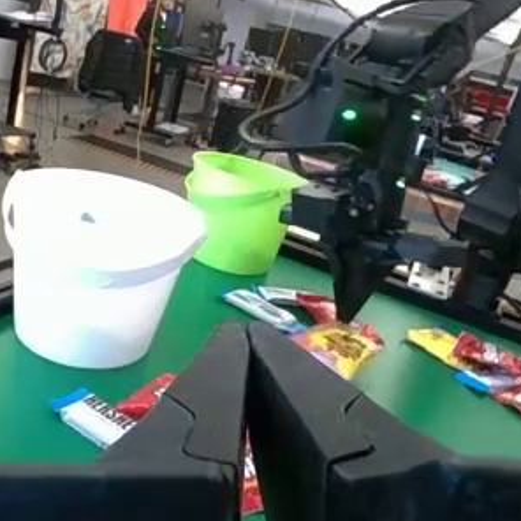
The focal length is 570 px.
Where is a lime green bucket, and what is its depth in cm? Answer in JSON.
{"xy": [238, 187], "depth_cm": 63.6}
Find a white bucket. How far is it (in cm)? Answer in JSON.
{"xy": [90, 322], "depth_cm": 40.4}
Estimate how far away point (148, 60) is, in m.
4.810
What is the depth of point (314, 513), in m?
0.065
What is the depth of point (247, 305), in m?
0.584
